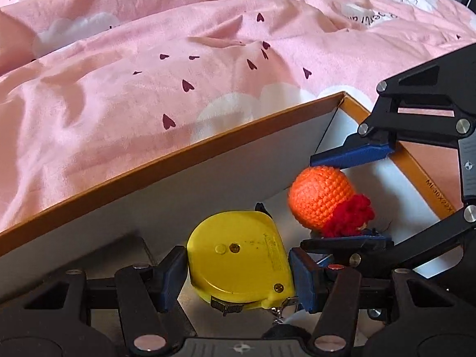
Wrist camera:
The yellow tape measure has a width of 4.7 cm.
In terms of distance to the camera, between the rumpled pink duvet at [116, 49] and the ball the larger belongs to the rumpled pink duvet.
The camera sees the orange-rimmed cardboard box at a depth of 13.8 cm.
The camera depth at the yellow tape measure is 14.0 cm.
